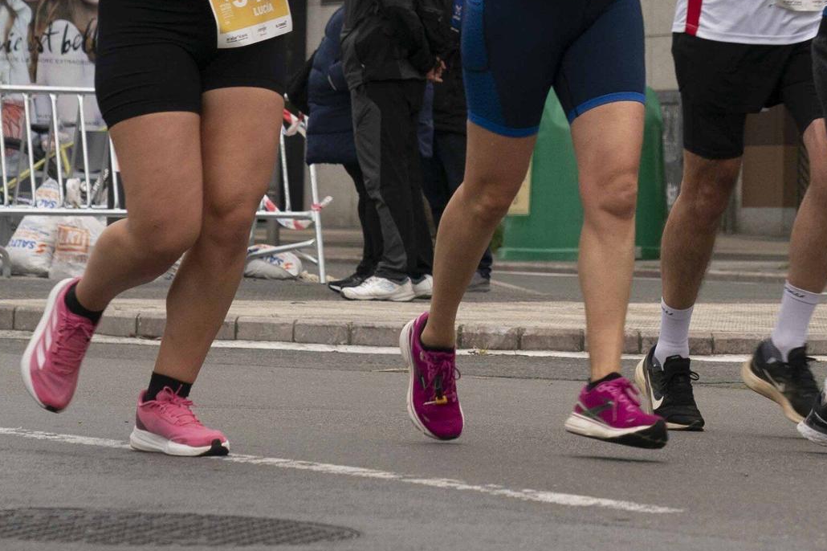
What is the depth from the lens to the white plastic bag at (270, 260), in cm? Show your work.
Edges: (247, 262), (303, 266)
Physical span parallel to the image plane ~ 36.3 cm
Span in the image = sqrt((303 - 247)**2 + (266 - 262)**2) = 56 px
Focal length ~ 2630 px
Depth = focal length * physical span / span in the image = 2630 * 36.3 / 56 = 1704.8 cm
